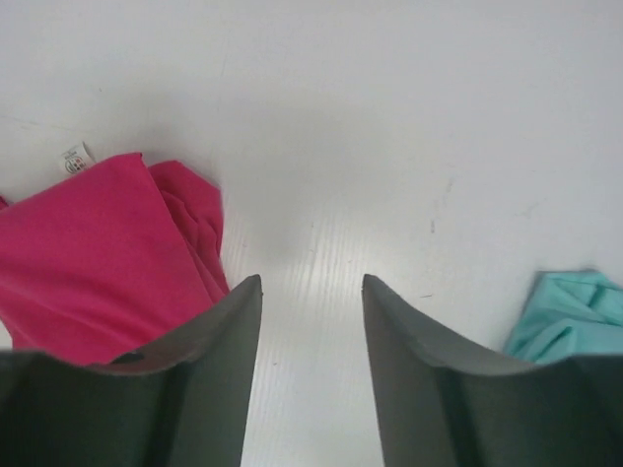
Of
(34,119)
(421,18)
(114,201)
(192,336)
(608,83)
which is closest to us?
(192,336)

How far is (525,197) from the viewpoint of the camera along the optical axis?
37.8 centimetres

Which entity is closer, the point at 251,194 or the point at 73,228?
the point at 73,228

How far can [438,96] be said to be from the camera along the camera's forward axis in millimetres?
364

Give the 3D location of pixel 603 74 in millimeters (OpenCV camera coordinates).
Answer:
(297, -162, 386)

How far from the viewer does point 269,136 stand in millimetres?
350

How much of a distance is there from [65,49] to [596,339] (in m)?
0.548

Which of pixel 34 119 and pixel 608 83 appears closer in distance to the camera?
pixel 34 119

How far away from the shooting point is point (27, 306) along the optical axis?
28.6 centimetres

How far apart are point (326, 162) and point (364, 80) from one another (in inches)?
3.28

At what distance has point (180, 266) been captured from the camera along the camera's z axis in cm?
29.6

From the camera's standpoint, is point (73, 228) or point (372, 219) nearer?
point (73, 228)

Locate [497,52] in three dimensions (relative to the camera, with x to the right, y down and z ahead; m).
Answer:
(0.180, -0.175, 0.370)

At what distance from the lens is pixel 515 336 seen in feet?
1.244

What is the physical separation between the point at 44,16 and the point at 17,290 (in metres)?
0.231

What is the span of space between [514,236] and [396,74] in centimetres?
19.6

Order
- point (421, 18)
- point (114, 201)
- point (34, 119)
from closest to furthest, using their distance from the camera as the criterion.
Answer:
point (114, 201) → point (34, 119) → point (421, 18)

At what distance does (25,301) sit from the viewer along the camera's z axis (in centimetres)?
28.5

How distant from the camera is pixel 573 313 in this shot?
370mm

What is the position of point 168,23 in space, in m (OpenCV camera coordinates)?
(-0.126, -0.184, 0.338)

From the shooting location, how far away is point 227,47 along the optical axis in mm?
343

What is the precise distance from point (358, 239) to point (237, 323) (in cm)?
27.1

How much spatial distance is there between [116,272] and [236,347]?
22.5cm
